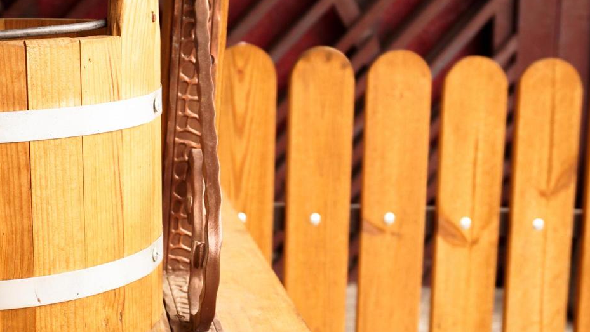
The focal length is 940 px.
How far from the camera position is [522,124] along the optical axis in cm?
161

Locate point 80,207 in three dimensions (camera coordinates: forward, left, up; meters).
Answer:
(0.73, 0.17, -0.03)

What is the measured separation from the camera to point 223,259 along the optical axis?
1.11 meters

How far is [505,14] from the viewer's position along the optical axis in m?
3.40

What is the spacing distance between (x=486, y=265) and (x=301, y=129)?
15.6 inches

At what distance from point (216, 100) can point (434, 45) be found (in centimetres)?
263

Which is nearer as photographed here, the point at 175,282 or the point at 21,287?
the point at 21,287

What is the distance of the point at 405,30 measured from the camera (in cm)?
336

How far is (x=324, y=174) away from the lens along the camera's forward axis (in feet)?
5.43

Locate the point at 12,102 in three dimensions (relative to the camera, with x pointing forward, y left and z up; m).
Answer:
(0.69, 0.21, 0.05)

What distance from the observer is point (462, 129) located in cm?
162

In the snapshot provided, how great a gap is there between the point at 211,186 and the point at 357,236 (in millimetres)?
2614

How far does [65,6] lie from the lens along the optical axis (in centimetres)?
317

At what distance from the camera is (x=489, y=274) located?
5.47 feet

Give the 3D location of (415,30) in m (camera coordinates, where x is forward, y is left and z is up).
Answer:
(3.37, -0.42, 0.48)

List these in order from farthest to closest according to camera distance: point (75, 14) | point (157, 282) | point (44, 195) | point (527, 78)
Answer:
point (75, 14) → point (527, 78) → point (157, 282) → point (44, 195)

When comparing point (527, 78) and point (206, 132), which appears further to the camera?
point (527, 78)

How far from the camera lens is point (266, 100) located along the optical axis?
1648 millimetres

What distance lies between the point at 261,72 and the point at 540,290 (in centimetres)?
61

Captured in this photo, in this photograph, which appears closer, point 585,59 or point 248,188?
point 248,188

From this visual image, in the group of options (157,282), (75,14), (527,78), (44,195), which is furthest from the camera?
(75,14)

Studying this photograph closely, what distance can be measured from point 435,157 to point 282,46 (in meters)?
0.71

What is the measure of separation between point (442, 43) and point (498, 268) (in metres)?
0.91
